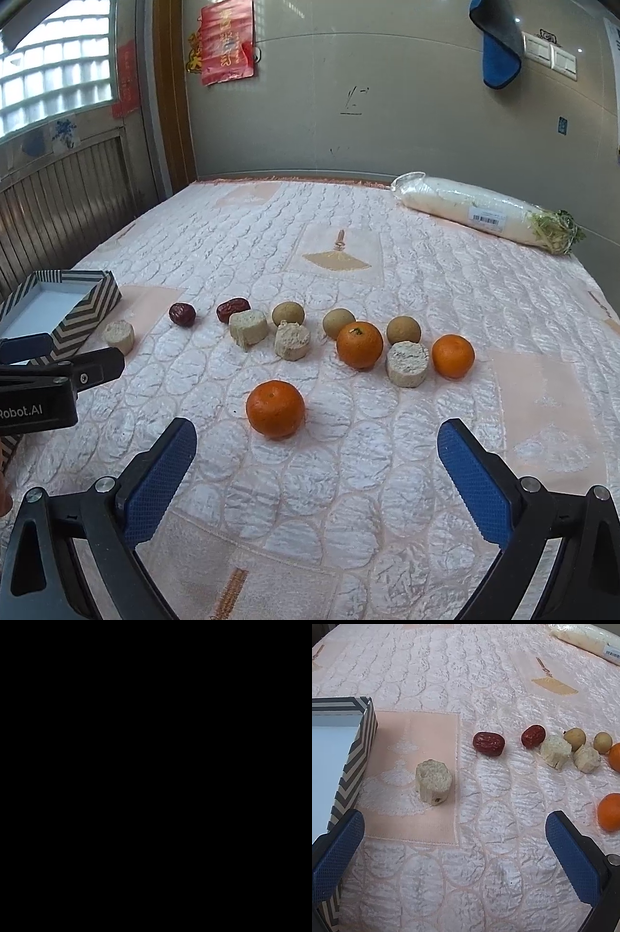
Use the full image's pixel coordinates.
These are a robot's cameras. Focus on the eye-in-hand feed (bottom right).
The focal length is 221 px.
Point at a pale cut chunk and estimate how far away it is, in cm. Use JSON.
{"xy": [433, 782], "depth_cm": 15.4}
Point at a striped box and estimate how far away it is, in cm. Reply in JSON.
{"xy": [350, 756], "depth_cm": 14.0}
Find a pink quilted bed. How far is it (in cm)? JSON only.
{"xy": [422, 670], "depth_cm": 27.4}
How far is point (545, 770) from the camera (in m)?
0.192
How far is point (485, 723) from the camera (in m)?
0.221
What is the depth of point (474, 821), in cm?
15.8
